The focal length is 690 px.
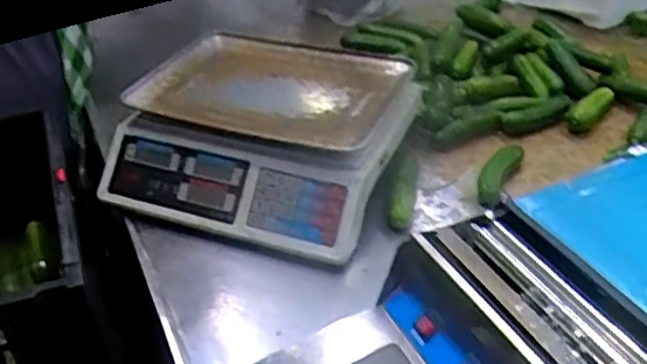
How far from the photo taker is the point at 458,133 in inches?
42.51

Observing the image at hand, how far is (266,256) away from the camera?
0.794 m

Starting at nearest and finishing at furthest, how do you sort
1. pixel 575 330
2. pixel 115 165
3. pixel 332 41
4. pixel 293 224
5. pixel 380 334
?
pixel 575 330, pixel 380 334, pixel 293 224, pixel 115 165, pixel 332 41

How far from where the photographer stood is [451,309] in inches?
20.30

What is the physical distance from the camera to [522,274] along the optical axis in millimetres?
516

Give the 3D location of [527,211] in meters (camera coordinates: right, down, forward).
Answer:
(0.171, 0.025, 0.577)

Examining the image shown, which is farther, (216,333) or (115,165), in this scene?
(115,165)

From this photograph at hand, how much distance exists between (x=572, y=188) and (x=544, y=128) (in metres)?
0.452

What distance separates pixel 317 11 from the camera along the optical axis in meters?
1.392

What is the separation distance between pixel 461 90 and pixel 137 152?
0.506m

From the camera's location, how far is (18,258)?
1.004 meters

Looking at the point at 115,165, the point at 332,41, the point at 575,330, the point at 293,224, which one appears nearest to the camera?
the point at 575,330

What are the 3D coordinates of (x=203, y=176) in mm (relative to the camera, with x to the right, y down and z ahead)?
(-149, -7, 858)

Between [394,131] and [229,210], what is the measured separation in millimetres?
247

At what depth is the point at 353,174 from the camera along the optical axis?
80.8 cm

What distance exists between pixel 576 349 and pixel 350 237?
1.223ft

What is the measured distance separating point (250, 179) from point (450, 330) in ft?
1.259

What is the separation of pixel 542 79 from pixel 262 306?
67.0cm

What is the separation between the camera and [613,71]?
1.119m

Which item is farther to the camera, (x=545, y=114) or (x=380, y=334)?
(x=545, y=114)

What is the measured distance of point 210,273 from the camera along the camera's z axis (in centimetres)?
79.0

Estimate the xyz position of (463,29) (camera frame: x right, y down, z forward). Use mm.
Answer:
(233, -254, 1148)

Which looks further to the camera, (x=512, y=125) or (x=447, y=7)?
(x=447, y=7)
